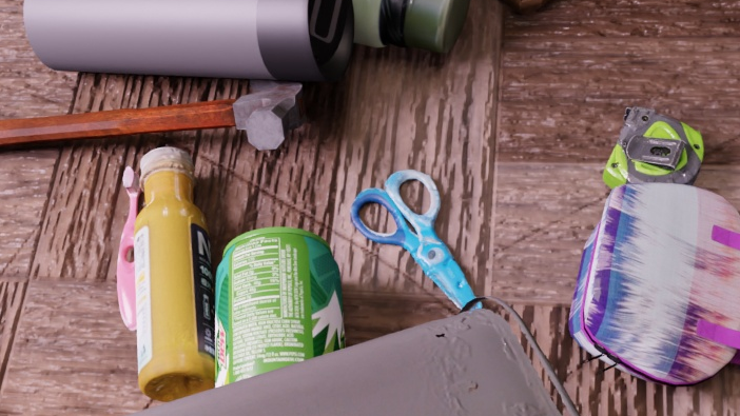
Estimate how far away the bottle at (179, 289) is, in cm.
67.1
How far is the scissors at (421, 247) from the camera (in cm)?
67.1
